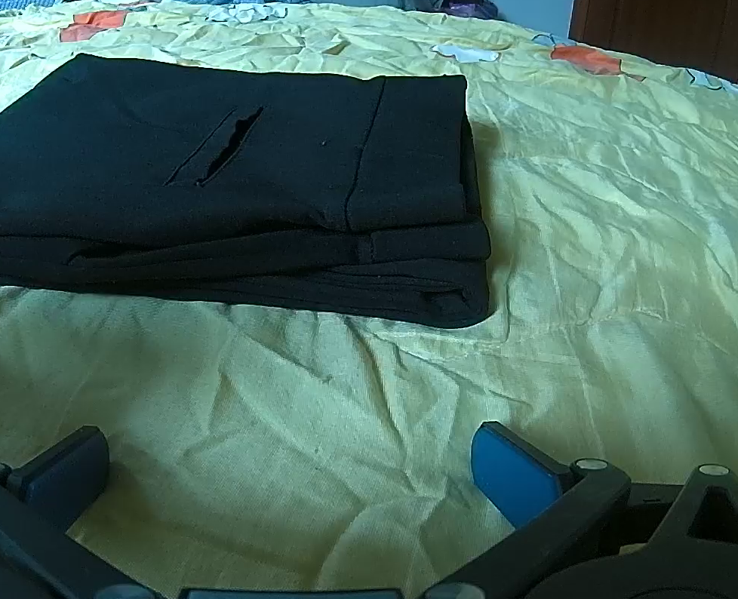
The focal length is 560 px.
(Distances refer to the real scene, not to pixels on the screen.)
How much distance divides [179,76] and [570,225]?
0.233m

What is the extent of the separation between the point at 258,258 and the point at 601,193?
0.619ft

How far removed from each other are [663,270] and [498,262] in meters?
0.080

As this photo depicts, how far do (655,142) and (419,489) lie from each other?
1.082 ft

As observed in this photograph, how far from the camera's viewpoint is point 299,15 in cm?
60.3

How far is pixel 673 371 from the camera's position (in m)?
0.178

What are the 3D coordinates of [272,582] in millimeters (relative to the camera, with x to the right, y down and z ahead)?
(-20, 64, 114)

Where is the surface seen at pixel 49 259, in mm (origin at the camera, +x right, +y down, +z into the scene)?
(-112, -14, 176)

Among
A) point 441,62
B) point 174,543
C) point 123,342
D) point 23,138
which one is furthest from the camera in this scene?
point 441,62

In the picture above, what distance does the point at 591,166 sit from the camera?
1.006 ft

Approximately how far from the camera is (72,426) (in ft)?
0.470

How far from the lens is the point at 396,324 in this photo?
19.1cm

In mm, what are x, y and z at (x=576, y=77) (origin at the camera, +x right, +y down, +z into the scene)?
(188, -193, 449)

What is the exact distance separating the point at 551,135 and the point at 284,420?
27.2 centimetres

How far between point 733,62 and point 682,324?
2499 mm

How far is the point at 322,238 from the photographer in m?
0.190

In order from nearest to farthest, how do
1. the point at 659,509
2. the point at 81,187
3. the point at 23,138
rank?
the point at 659,509
the point at 81,187
the point at 23,138

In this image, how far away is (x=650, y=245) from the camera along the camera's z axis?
238 mm

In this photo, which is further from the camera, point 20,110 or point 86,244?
point 20,110

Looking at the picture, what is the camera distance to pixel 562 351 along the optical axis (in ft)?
0.606

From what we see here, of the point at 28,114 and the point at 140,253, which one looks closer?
the point at 140,253

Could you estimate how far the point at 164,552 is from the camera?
117mm

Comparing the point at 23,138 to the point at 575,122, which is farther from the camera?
the point at 575,122
